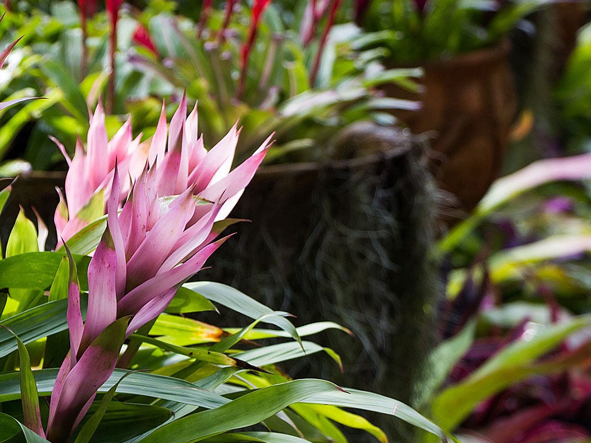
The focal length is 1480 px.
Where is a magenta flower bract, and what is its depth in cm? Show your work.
Location: (146, 254)
Endpoints: (47, 436), (232, 130)
Apparent span = √((232 - 47)² + (436 - 130)²) = 358 px
Physical span ≈ 25.1 cm
Depth = focal length · physical span / apparent span = 1480 · 25.1 / 358 = 103.8 cm
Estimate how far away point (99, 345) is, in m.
1.012
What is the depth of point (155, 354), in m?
1.227
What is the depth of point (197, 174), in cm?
110.5
